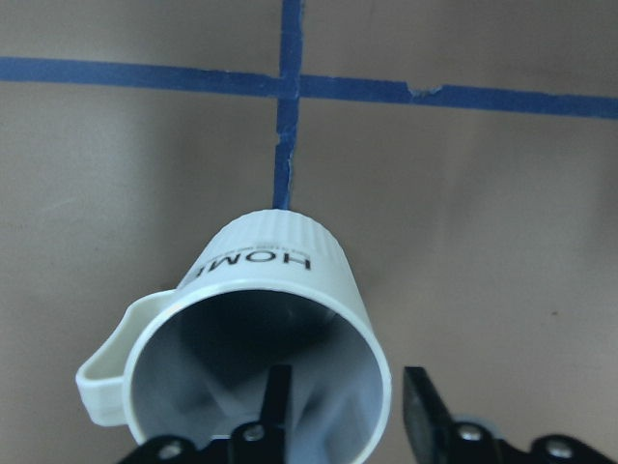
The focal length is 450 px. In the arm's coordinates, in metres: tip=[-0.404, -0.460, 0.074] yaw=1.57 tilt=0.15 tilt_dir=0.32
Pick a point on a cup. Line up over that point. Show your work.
Cup: at (268, 297)
Going straight down, the gripper lands at: (345, 390)
Offset right in the picture ≈ -0.031 m
Offset up in the picture ≈ 0.009 m
Picture right, in the arm's axes = (cos(yaw), sin(yaw)) = (cos(1.57), sin(1.57)) = (0.001, 1.000)
Picture up, in the arm's axes = (-sin(yaw), cos(yaw)) = (-1.000, 0.001)
Move = offset right × picture right + offset up × picture up = -0.031 × (0.001, 1.000) + 0.009 × (-1.000, 0.001) = (-0.009, -0.031) m
New position = tip + move = (-0.404, -0.460) + (-0.009, -0.031) = (-0.413, -0.491) m
Distance to move = √((-0.009)² + (-0.031)²) = 0.032 m
Lined up already (within 0.02 m)? 0.032 ≥ 0.02, so no
